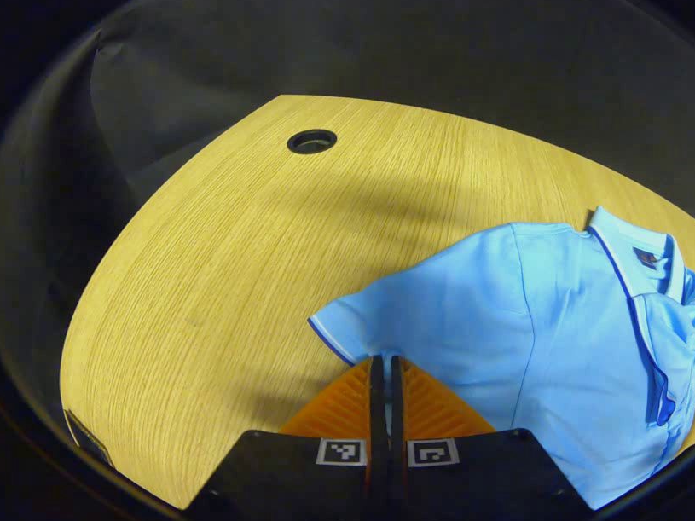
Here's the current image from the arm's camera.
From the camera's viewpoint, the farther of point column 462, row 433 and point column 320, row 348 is point column 320, row 348.
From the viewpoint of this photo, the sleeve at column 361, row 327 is sixteen centimetres away.
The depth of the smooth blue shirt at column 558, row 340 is fifteen centimetres.
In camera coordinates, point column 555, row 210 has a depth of twenty-two centimetres.
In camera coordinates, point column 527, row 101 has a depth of twenty-five centimetres.
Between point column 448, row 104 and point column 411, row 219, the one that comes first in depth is point column 411, row 219.
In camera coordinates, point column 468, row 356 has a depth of fifteen centimetres.
